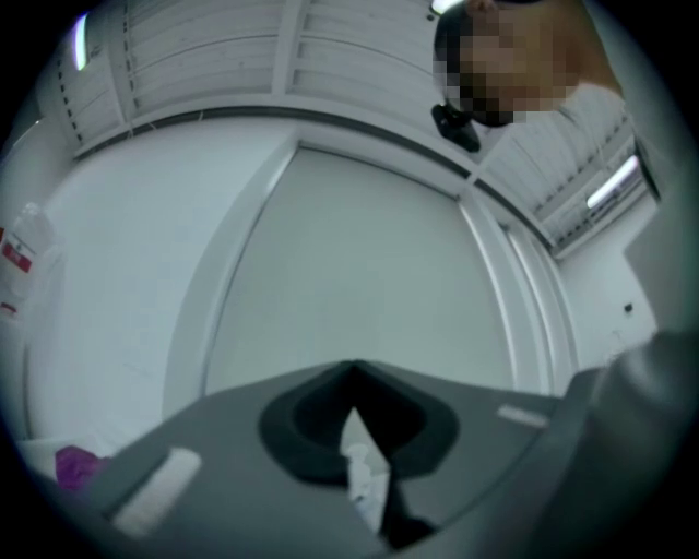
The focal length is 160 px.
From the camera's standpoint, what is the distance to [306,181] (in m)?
0.835

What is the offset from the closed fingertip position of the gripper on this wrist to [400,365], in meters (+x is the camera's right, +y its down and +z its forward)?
(0.162, 0.246, 0.415)

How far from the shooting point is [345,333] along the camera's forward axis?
0.526 m

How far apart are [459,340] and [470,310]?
209 millimetres

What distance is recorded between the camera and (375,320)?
57.8 centimetres

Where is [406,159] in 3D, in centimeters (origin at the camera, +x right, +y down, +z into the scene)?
(46.3, -100.6, 116.1)

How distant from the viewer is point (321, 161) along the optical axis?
992mm

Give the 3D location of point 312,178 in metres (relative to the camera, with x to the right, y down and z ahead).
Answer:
(-0.227, -0.598, 0.867)

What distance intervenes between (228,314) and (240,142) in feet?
2.966

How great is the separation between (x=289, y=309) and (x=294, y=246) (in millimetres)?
257

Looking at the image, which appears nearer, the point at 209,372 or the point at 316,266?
the point at 209,372

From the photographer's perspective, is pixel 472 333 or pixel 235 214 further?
pixel 472 333

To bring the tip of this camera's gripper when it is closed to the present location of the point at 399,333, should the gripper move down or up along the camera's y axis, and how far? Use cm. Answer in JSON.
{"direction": "down", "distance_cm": 14.6}

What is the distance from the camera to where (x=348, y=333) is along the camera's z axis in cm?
52.9

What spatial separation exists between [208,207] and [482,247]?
1.672 m

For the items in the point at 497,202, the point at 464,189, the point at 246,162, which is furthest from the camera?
the point at 497,202

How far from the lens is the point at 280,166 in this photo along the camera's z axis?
79.7 cm

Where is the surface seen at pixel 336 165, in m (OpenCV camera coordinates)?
(-0.101, -0.801, 1.013)

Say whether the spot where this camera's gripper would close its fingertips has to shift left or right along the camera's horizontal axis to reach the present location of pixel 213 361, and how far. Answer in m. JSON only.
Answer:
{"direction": "left", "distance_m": 0.409}

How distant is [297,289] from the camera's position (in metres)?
0.546

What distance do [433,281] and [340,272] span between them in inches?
18.33

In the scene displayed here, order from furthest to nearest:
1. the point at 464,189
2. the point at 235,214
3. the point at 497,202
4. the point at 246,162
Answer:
the point at 497,202 > the point at 464,189 > the point at 246,162 > the point at 235,214

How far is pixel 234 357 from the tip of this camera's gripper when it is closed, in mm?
480

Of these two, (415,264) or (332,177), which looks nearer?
(415,264)

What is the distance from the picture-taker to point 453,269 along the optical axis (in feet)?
2.830

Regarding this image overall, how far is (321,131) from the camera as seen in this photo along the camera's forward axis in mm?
979

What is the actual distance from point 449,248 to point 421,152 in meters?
1.057
